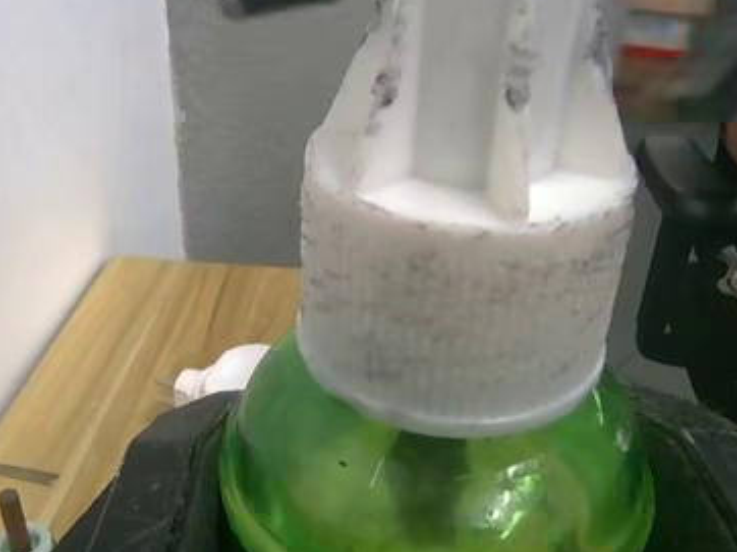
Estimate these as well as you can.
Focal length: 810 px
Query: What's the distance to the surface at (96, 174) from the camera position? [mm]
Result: ~545 mm
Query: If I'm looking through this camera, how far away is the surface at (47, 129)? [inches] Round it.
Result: ~18 in
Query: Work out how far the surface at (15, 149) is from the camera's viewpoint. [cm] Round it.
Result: ~42 cm
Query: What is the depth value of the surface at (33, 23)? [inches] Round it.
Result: ~17 in
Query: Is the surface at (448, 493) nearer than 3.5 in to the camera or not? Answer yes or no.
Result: Yes
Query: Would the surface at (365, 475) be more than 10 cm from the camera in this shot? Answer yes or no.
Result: No
